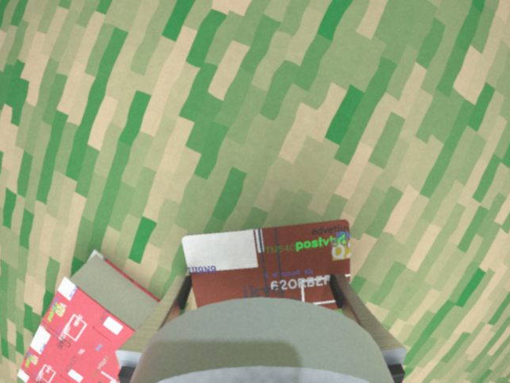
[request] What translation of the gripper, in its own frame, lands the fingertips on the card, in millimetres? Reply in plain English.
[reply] Looks like 5 mm to the right, 8 mm up and 5 mm forward.
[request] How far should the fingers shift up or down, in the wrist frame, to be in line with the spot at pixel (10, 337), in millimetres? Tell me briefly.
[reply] I'd say 77 mm down.
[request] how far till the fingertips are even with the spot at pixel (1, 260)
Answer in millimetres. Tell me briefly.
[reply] About 11 mm, forward only.
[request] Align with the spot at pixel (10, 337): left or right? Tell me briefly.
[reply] The answer is left.
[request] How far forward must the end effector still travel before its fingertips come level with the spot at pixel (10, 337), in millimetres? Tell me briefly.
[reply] The spot at pixel (10, 337) is 10 mm ahead.
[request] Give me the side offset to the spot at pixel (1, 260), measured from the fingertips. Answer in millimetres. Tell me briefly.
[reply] 179 mm to the left, approximately.
